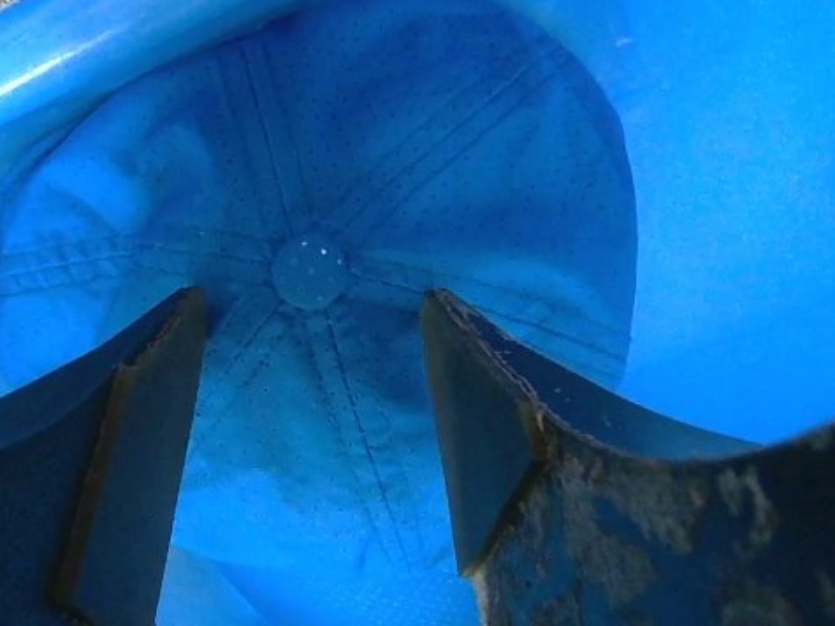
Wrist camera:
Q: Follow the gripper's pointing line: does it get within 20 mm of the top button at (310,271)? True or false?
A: True
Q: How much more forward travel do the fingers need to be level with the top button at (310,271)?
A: 1.4 cm
